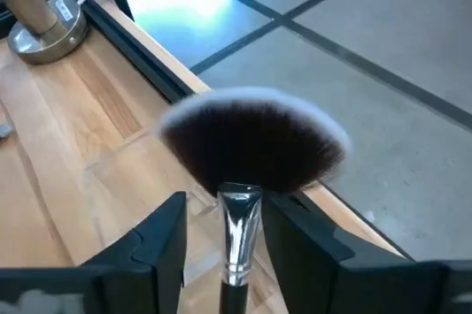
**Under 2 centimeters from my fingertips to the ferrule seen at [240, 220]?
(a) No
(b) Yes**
(b) Yes

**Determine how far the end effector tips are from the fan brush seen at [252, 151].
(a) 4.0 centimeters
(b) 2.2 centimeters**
(b) 2.2 centimeters

